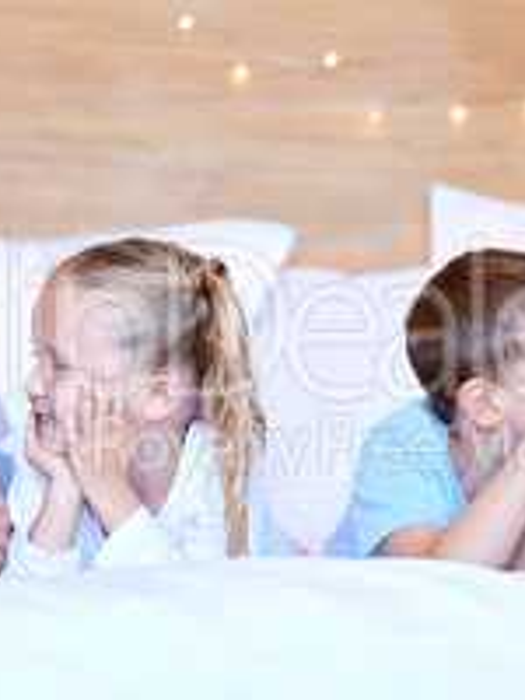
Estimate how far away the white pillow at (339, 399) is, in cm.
224.0
